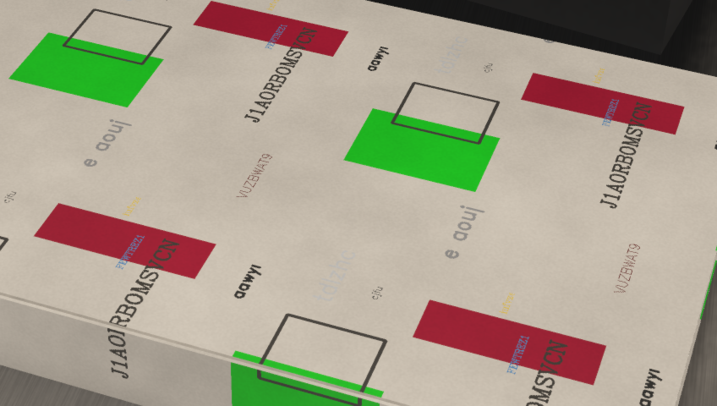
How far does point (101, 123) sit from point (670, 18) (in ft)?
0.642

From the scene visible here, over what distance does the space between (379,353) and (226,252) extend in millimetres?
54

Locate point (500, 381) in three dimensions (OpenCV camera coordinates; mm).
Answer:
(35, 43, 401)

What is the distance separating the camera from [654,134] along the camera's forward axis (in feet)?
1.564

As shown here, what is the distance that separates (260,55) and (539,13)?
0.372ft

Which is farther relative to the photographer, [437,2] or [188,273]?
[437,2]

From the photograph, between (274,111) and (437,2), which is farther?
(437,2)

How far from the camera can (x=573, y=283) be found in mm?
428

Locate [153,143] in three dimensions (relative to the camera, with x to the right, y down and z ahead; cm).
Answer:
(-5.8, -1.7, 46.7)

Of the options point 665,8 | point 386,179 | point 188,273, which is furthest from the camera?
point 665,8

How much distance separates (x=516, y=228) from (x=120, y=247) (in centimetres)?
10.5

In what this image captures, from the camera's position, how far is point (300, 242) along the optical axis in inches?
17.20

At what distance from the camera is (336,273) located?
0.428 metres

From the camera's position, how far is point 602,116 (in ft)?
1.583

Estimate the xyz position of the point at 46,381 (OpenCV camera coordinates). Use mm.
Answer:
(-82, 47, 432)

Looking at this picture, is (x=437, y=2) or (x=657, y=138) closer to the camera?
(x=657, y=138)

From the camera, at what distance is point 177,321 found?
413 mm

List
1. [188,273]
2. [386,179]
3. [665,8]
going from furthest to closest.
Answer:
[665,8]
[386,179]
[188,273]

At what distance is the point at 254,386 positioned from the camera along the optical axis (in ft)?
1.336

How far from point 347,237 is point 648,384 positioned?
3.52 inches

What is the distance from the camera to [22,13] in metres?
0.514

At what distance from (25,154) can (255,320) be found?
9.3 centimetres

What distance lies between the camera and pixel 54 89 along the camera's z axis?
48.4 cm
